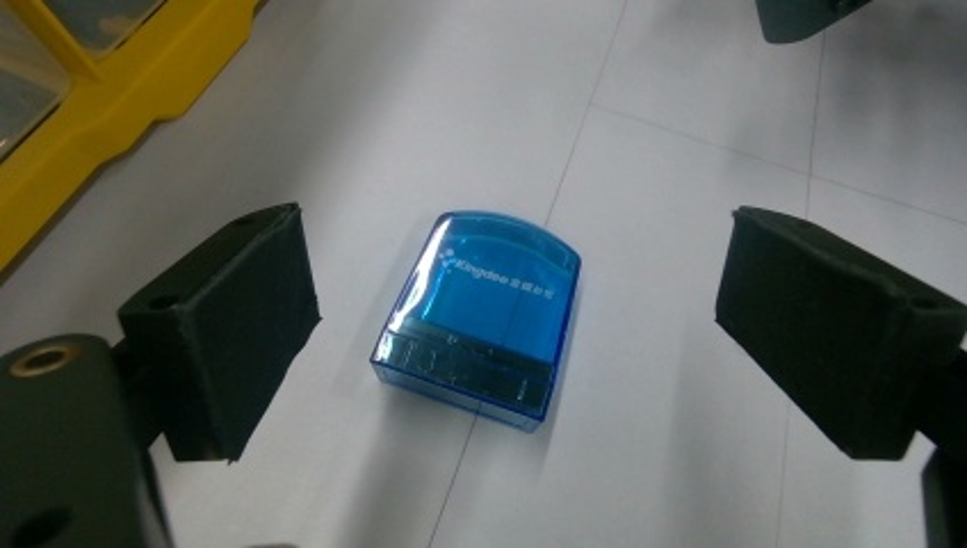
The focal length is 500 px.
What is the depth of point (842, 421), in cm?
7.2
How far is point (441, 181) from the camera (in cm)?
18.6
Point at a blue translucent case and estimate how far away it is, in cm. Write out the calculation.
Location: (470, 339)
Endpoints: (407, 284), (564, 339)
Apparent size = sqrt((564 - 407)**2 + (339 - 284)**2) = 166 px
Real size ~ 4.8 cm
Depth = focal length * real size / apparent size = 500 * 4.8 / 166 = 14.5 cm
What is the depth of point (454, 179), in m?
0.187
